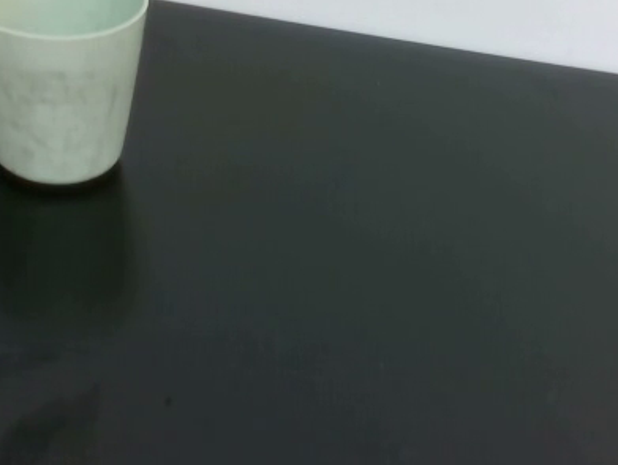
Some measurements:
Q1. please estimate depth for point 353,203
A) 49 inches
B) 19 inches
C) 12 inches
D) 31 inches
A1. B

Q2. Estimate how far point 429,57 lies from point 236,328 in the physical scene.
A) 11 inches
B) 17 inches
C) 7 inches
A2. A

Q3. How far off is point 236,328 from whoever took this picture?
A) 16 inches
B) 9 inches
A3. A

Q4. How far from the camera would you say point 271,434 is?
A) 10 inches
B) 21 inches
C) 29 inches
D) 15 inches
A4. D

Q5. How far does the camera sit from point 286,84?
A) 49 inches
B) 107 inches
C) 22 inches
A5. C

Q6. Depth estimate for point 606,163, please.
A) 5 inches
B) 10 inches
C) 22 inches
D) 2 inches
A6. C

